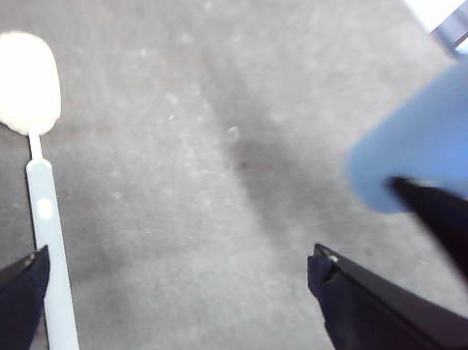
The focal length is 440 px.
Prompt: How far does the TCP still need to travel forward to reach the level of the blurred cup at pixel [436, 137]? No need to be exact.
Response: 4in

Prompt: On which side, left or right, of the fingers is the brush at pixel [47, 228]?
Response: left

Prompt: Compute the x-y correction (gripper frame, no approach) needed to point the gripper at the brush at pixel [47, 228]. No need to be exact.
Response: 4in to the left / 3in down

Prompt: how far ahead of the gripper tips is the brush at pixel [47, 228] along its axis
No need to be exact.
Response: 7in

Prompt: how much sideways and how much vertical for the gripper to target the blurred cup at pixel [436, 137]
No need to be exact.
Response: 5in to the right / 0in up

